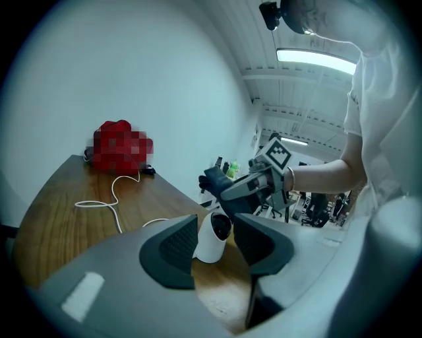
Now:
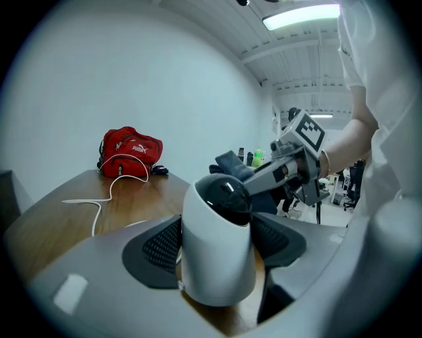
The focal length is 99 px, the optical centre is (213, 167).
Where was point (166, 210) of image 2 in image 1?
[167, 212]
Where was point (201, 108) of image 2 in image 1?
[194, 114]
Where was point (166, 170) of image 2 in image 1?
[153, 170]
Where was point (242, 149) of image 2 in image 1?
[220, 158]
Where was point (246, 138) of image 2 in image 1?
[227, 149]
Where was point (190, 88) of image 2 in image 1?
[189, 93]
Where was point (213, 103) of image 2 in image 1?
[205, 112]
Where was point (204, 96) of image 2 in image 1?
[200, 103]
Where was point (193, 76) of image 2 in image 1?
[195, 82]
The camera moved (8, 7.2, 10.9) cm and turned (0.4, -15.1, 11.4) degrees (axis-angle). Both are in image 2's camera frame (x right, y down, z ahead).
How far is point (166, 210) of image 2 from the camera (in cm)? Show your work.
In image 1: (167, 212)
Lens distortion: too large to triangulate
Depth ≈ 23.0 cm
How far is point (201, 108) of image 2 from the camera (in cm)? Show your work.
In image 1: (194, 114)
Lens distortion: too large to triangulate
Depth ≈ 100.6 cm
